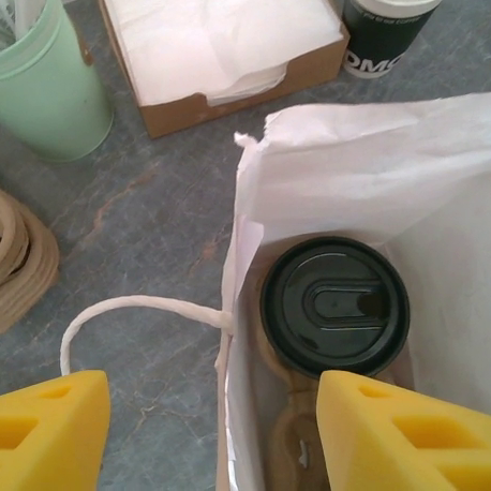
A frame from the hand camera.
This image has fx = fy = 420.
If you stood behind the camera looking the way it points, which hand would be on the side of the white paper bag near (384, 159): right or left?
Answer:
right
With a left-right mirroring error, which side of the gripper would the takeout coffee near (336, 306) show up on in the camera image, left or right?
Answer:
left
